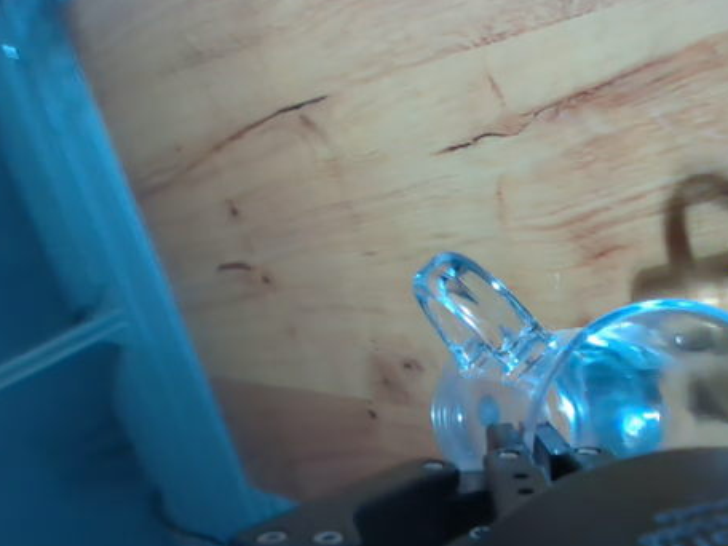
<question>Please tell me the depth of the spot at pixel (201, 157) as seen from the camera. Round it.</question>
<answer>Its depth is about 70 cm.</answer>
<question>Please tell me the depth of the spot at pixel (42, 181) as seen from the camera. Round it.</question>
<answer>Its depth is about 100 cm.</answer>
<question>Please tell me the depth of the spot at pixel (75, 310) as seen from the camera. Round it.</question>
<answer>Its depth is about 111 cm.</answer>
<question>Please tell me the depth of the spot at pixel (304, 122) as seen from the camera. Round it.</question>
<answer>Its depth is about 57 cm.</answer>
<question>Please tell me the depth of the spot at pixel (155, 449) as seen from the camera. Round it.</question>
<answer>Its depth is about 112 cm.</answer>
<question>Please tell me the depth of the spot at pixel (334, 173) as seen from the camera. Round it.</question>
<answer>Its depth is about 57 cm.</answer>
